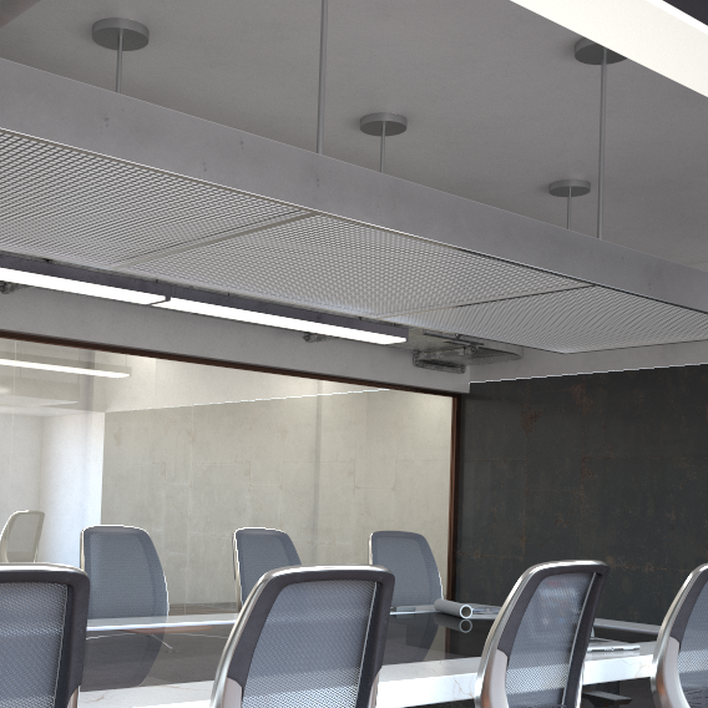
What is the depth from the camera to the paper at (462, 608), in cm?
590.5
